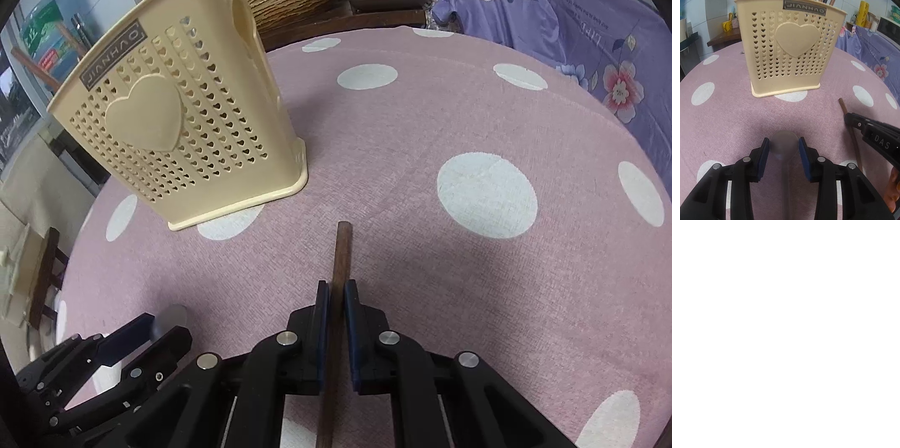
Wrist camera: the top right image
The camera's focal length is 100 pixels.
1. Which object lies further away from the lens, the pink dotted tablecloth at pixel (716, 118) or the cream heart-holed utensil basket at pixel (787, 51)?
pink dotted tablecloth
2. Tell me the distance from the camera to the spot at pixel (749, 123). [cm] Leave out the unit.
13.9
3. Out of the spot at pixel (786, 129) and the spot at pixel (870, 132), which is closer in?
spot at pixel (870, 132)
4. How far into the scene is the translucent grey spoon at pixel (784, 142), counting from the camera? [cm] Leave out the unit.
12.0
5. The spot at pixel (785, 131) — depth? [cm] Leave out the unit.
13.1
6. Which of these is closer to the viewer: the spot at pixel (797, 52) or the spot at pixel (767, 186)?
spot at pixel (767, 186)
